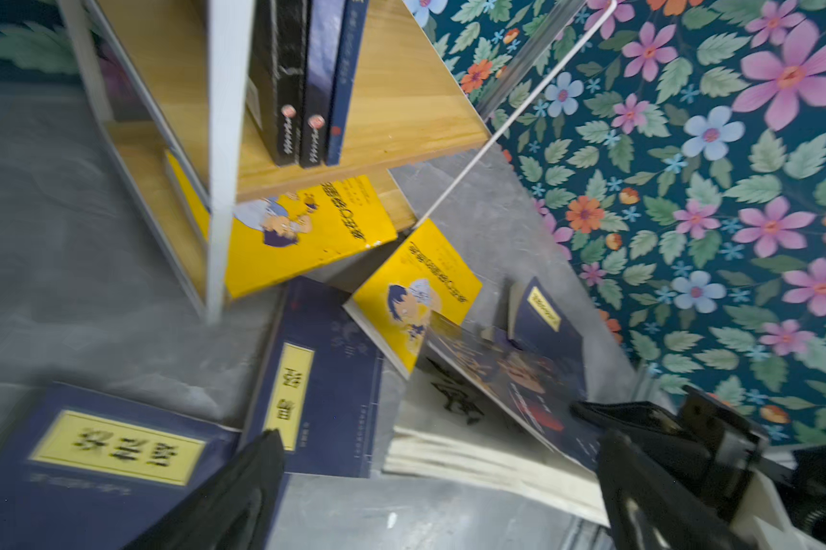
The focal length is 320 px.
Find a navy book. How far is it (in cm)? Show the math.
Pixel: (318, 385)
Edge pixels: (262, 366), (377, 399)
Span in the image = √((377 - 262)² + (399 - 366)²) = 120 px
Physical span ≈ 12.7 cm
Depth = focal length · physical span / span in the image = 320 · 12.7 / 120 = 33.9 cm
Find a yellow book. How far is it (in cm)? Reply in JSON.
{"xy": [424, 280], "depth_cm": 46.9}
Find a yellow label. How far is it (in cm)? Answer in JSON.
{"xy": [91, 443], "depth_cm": 23.2}
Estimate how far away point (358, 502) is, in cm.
32.8
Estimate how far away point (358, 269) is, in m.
0.44
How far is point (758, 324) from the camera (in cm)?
63.7
